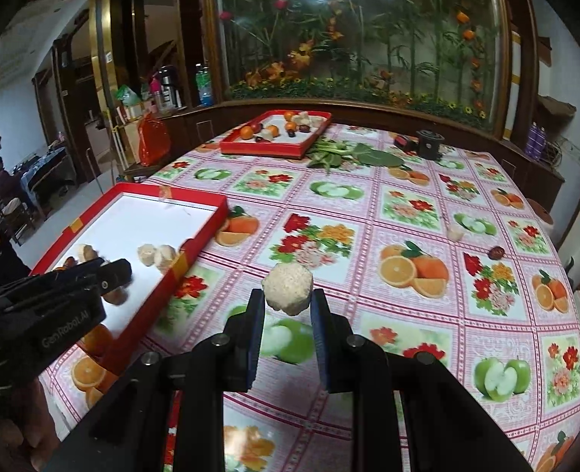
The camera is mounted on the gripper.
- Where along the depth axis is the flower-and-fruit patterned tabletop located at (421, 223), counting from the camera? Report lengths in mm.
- approx. 273 mm
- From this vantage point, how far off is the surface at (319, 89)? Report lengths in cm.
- approx. 109.3 cm
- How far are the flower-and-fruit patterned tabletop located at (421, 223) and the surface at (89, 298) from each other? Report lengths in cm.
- approx. 33.3 cm
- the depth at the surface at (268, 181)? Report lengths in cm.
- approx. 36.8 cm
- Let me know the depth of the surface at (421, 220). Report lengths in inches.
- approx. 10.9 in
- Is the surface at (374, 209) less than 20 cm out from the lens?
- nope
